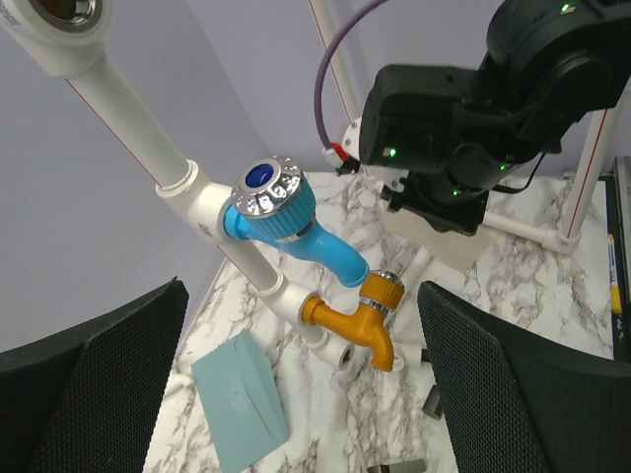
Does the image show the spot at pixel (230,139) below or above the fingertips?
above
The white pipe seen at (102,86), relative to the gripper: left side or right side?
left
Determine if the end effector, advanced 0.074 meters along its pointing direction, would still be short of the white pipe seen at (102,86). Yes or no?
yes
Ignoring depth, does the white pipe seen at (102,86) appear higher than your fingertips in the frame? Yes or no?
yes
